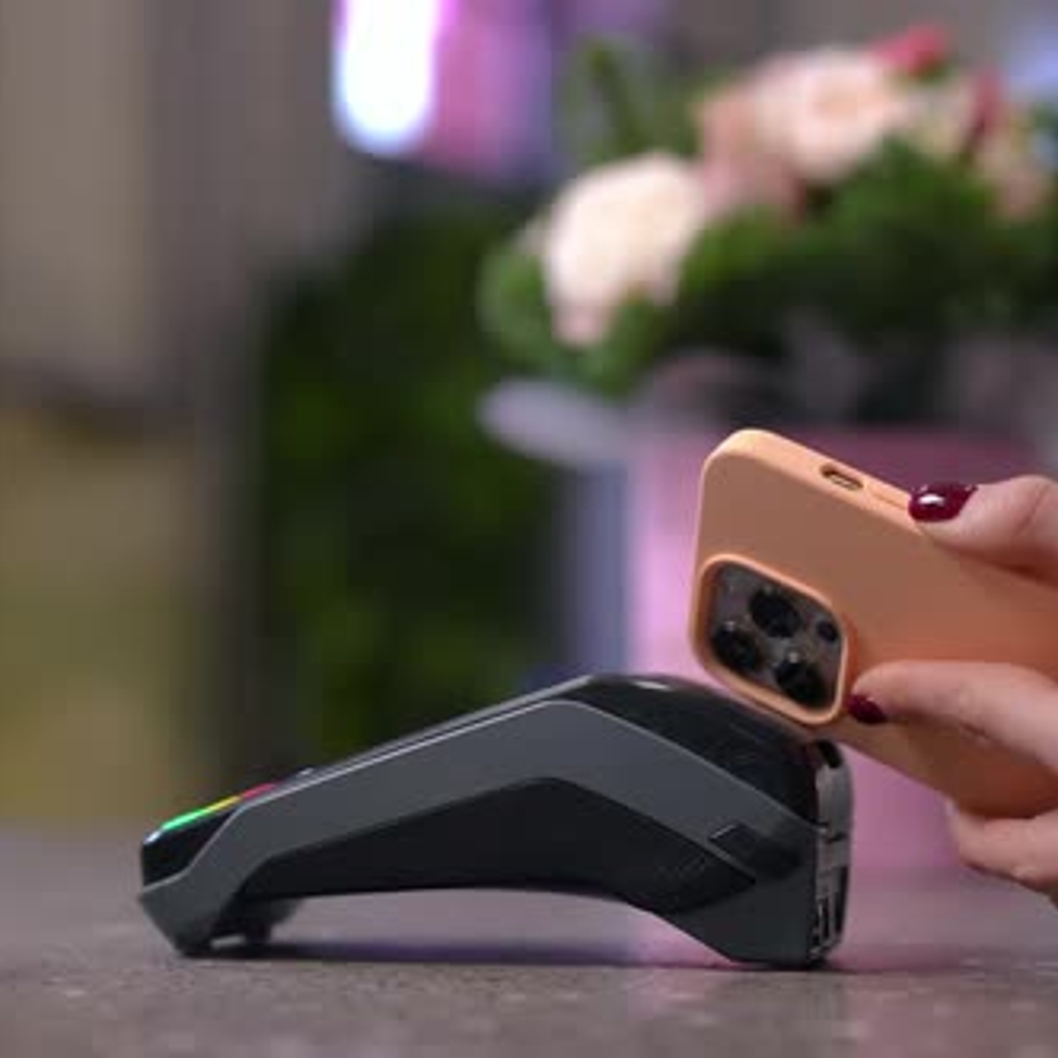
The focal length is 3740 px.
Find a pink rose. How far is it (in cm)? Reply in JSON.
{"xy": [740, 154], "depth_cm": 136.3}
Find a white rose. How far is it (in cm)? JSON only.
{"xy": [619, 240], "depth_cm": 135.8}
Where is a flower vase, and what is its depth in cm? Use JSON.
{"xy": [670, 568], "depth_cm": 138.2}
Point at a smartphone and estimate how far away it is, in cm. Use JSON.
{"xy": [874, 607], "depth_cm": 96.4}
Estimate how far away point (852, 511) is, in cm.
96.0
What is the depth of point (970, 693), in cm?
94.7
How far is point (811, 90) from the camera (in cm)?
137.1
